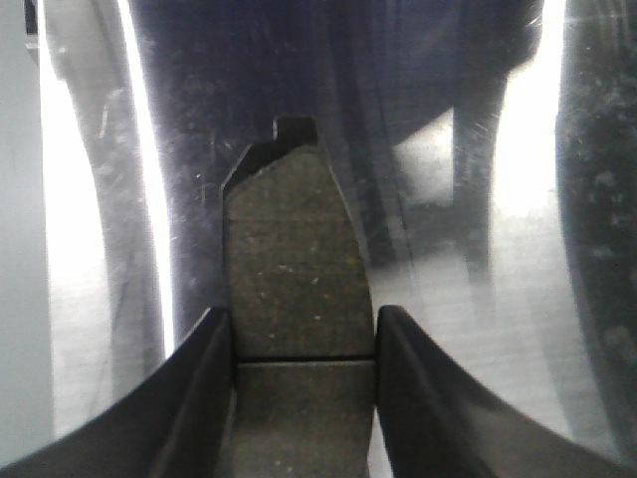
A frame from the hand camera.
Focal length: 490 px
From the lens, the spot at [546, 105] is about 317 millimetres away.
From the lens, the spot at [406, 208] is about 294 millimetres away.
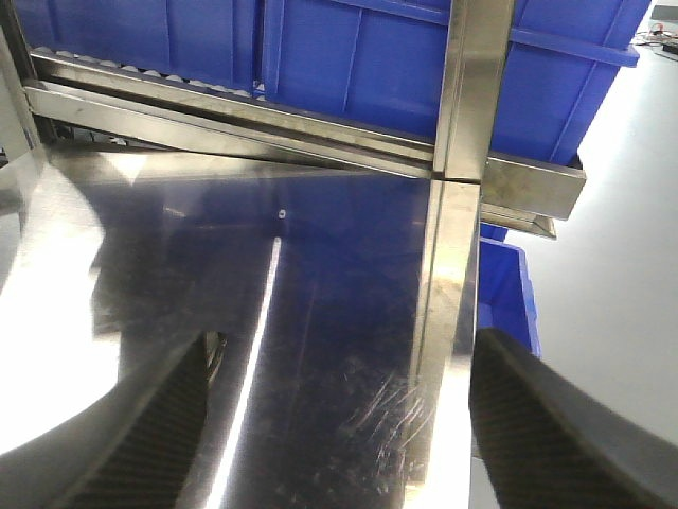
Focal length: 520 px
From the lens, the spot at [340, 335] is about 442 millimetres away.
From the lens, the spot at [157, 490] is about 87 millimetres away.
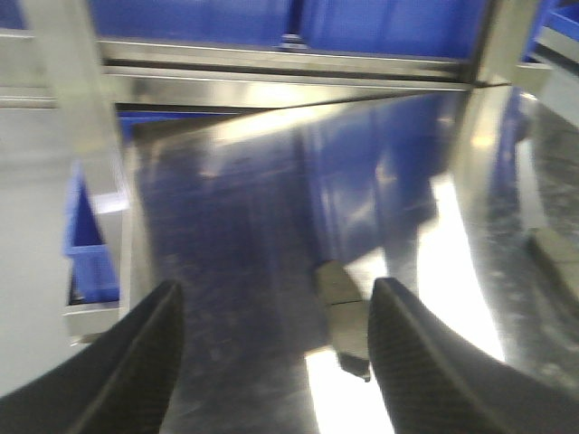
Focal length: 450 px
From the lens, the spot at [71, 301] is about 1027 millimetres away.
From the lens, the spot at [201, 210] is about 473 millimetres away.
